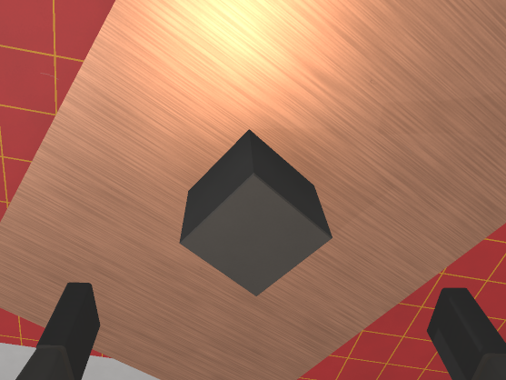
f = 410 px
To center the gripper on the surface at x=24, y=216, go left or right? left
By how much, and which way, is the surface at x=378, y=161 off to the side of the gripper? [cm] right 8.0
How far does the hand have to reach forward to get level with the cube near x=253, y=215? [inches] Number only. 3.5
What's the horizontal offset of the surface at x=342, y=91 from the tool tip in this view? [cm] right 5.2
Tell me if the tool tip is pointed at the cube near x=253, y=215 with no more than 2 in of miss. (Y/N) Y
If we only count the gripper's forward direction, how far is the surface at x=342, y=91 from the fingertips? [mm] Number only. 142
